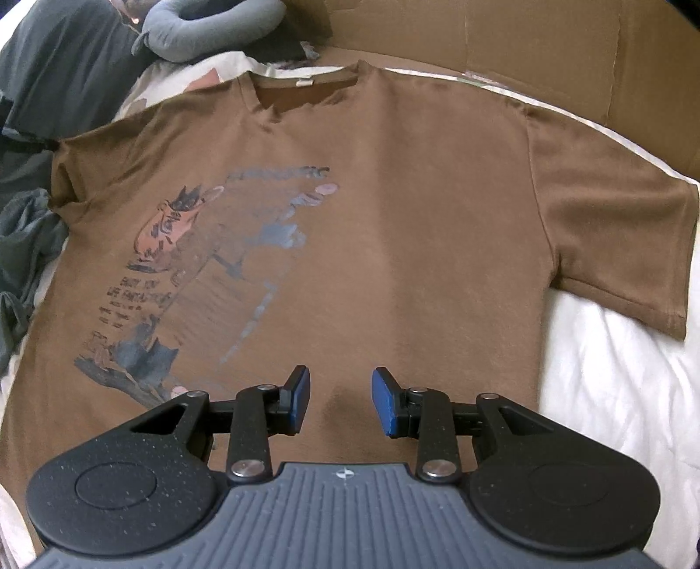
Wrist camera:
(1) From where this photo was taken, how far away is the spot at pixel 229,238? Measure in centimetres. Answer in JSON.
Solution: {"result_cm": 25.2}
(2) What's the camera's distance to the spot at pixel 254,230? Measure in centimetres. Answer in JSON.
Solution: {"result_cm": 24.9}
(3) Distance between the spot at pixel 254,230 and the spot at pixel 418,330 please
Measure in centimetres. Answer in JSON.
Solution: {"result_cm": 15.2}
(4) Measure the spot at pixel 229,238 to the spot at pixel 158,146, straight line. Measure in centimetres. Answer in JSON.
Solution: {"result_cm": 25.9}
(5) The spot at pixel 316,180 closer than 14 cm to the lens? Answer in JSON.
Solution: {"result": false}
